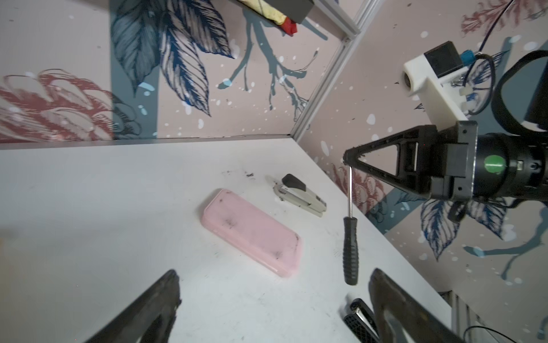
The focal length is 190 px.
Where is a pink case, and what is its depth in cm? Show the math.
Position in the image: (231, 217)
Edges: (209, 203), (299, 262)
Apparent span = sqrt((299 - 209)^2 + (262 - 203)^2) = 108 px
Physical span: about 20.1 cm
Distance from the camera = focal length * physical span / apparent span = 190 * 20.1 / 108 = 35.4 cm
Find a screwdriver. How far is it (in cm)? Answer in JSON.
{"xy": [351, 261], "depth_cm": 22.3}
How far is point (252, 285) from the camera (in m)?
0.327
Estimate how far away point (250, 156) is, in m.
0.593
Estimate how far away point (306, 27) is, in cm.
56.4
